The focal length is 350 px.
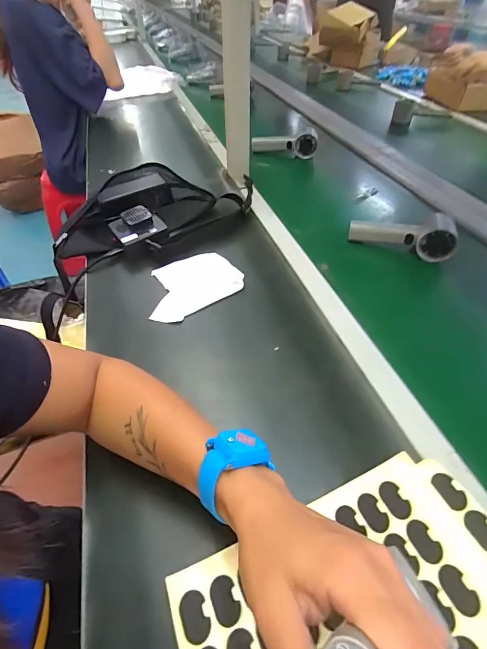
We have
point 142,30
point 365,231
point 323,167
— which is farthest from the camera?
point 142,30

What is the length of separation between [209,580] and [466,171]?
1.080 meters

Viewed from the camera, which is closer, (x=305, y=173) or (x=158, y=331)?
(x=158, y=331)

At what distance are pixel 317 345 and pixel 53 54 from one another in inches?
47.29

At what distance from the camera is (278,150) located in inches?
32.48

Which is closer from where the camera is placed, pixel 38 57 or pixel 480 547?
pixel 480 547

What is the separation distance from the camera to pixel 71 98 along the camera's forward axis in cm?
107.7

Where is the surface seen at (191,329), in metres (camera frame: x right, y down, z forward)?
(-0.069, 0.004, 0.465)

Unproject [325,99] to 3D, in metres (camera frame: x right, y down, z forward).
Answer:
(0.309, -0.859, 1.264)

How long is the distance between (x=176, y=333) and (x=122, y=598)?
0.268m

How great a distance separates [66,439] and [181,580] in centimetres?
47.5

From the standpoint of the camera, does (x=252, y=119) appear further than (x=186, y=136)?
Yes

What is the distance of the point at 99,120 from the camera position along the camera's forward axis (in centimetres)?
110.1

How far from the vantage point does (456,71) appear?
107.8 centimetres

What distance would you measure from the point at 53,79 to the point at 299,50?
1.165 m

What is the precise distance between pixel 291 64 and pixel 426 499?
6.442ft

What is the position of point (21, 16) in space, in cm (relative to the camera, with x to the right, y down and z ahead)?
(-64.0, -88.9, 94.4)

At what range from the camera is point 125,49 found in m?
1.853

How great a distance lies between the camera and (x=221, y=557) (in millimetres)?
287

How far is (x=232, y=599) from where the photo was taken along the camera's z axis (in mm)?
270

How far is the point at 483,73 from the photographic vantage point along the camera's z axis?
1050 millimetres

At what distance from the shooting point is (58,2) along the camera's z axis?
874 mm

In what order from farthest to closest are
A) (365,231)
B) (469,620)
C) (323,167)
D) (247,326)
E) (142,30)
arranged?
(142,30) → (323,167) → (365,231) → (247,326) → (469,620)
